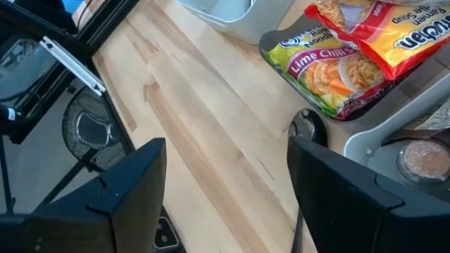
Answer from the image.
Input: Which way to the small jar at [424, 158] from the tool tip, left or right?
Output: right
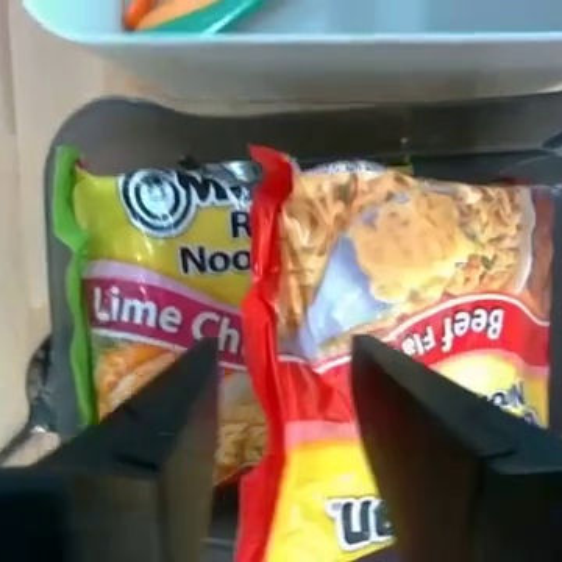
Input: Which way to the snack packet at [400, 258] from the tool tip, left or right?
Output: right
